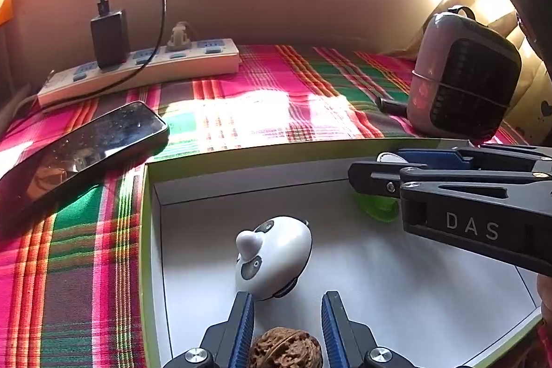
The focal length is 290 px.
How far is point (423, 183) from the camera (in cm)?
10.1
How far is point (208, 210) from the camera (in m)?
0.166
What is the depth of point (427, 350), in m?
0.128
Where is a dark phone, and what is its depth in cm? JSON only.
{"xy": [129, 134], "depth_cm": 19.1}
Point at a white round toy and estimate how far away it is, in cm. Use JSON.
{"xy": [274, 252], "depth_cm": 12.4}
